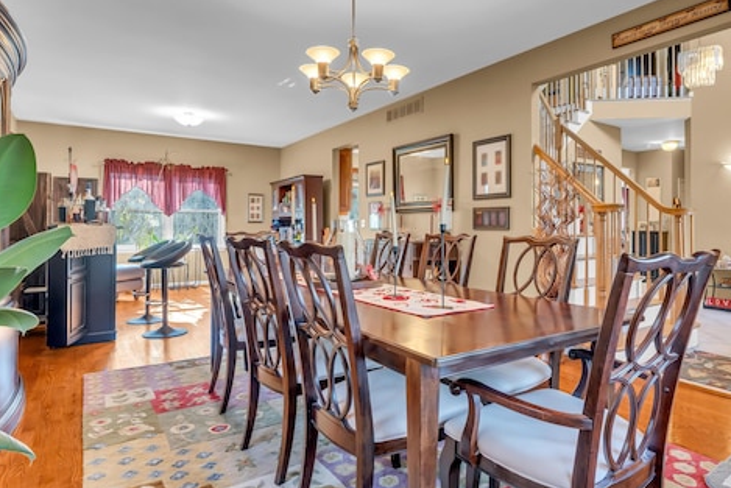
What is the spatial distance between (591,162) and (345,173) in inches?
145

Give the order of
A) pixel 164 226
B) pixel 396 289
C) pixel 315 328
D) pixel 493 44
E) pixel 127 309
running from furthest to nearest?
pixel 164 226 > pixel 127 309 > pixel 493 44 > pixel 396 289 > pixel 315 328

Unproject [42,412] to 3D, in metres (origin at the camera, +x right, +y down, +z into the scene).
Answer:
(-1.85, 0.97, 2.98)

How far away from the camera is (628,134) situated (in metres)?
7.69

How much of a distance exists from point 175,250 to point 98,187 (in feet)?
12.7

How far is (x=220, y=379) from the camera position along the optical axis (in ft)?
11.4

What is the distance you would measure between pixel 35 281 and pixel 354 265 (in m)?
3.60

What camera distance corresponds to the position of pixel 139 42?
13.8ft

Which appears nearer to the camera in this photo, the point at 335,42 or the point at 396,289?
the point at 396,289

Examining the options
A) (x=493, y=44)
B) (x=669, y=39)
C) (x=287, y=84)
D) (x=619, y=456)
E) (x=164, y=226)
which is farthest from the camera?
(x=164, y=226)

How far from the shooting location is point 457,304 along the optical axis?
2.08m

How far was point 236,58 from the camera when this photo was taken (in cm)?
448

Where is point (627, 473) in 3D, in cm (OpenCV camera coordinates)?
(72, 63, 128)

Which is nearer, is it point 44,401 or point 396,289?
point 396,289

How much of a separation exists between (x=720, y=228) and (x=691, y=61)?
264 cm

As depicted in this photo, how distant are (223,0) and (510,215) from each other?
298 cm

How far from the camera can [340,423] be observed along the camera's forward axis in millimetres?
1625

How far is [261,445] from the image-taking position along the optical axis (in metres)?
2.44

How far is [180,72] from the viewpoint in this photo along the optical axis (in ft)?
16.2

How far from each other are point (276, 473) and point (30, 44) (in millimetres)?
4282

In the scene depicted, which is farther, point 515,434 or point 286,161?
point 286,161

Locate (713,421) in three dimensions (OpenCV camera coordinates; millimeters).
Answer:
(1913, 976, 2500)

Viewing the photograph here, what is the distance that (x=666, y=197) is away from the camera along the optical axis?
8.97 m
